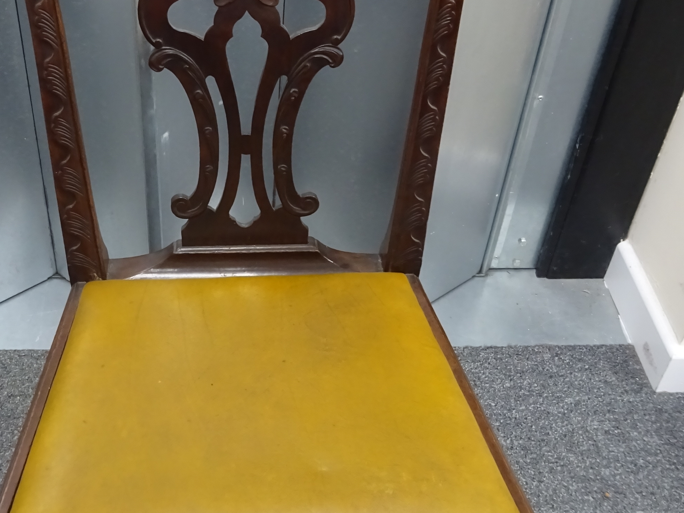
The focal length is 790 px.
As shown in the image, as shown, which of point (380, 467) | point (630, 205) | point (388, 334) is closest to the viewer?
point (380, 467)

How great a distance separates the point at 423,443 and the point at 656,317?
3.01ft

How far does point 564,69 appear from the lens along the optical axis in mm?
1492

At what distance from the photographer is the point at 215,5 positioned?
0.88 meters

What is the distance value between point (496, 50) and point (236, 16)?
667 mm

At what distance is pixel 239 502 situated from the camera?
0.75 m

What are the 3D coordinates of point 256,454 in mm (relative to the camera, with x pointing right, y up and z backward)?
(-86, -194, -788)

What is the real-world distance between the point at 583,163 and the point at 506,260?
292 millimetres

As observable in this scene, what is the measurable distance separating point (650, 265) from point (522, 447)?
47cm

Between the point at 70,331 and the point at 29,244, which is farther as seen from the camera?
the point at 29,244

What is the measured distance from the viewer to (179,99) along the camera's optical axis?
1292 mm

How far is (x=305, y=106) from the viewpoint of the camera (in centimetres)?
133

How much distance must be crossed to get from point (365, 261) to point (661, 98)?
76cm

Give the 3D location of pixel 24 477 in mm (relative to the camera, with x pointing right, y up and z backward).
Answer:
(-308, -215, -750)

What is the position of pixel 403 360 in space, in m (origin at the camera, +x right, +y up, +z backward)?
(0.06, -0.11, -0.90)

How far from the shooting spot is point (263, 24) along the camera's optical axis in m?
0.88

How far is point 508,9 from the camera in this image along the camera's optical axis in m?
1.37

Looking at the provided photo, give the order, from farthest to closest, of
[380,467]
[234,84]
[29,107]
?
[29,107], [234,84], [380,467]

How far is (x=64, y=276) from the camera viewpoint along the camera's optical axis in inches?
64.3

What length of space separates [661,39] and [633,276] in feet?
1.58

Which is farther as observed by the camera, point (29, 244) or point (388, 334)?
point (29, 244)

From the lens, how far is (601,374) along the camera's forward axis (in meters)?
1.59

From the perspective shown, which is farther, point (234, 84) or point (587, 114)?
point (587, 114)
